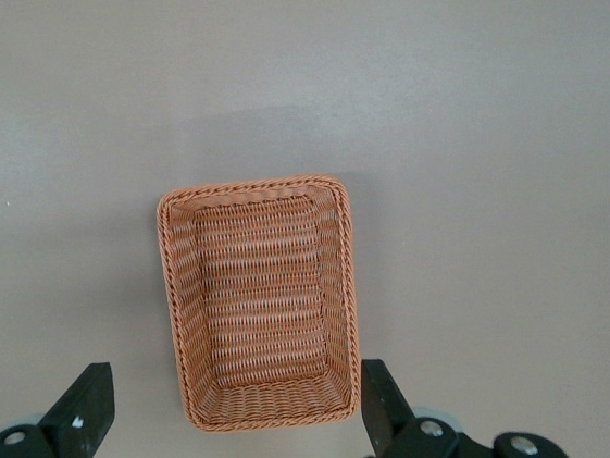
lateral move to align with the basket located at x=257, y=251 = right by 0.003 m
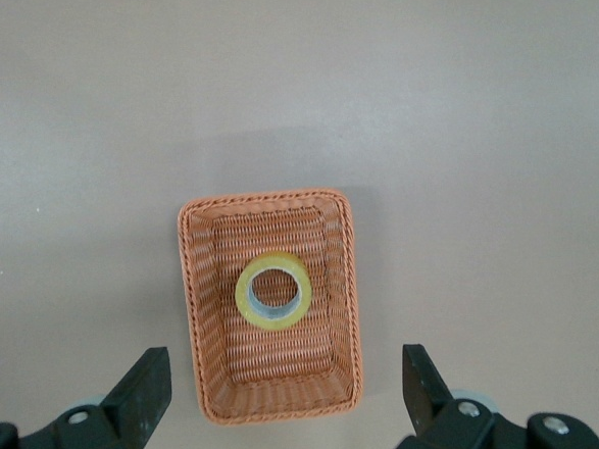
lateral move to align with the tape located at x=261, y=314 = left by 0.061 m
